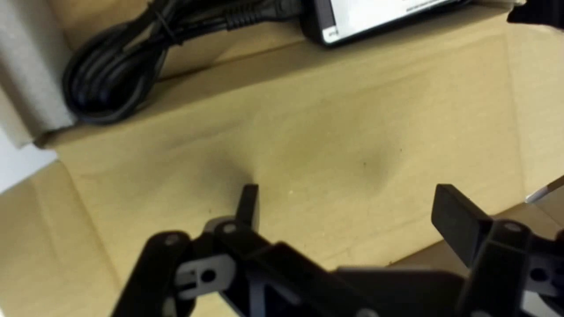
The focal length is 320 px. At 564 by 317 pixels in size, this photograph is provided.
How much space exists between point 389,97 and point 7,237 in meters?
0.19

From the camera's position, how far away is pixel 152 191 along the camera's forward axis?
147 millimetres

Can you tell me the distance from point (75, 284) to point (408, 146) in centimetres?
17.9

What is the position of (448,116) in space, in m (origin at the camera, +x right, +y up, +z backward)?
(0.091, 0.024, -0.178)

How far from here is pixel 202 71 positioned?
0.561 ft

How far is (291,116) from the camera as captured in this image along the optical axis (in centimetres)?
15.3

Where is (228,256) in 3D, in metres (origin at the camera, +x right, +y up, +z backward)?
(-0.018, -0.032, -0.107)

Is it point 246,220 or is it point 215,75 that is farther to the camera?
point 215,75

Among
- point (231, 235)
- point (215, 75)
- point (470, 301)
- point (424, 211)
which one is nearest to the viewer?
point (470, 301)

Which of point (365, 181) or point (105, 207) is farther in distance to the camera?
point (365, 181)

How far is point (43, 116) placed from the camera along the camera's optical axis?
0.14 m

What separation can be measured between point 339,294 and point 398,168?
118mm

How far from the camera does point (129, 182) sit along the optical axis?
14.4cm

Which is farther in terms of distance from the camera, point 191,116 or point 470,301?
point 191,116

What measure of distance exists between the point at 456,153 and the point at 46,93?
0.676 ft

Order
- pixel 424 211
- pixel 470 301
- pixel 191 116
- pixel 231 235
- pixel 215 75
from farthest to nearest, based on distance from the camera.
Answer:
1. pixel 424 211
2. pixel 215 75
3. pixel 191 116
4. pixel 231 235
5. pixel 470 301

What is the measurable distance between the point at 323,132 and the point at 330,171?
0.84 inches

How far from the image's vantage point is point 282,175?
0.16 meters

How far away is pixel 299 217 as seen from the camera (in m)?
0.17

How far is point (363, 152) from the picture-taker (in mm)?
169

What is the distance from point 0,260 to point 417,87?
0.693 feet

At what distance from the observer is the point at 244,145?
152 millimetres

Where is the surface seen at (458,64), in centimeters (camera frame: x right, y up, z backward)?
(9.2, 5.0, -16.9)
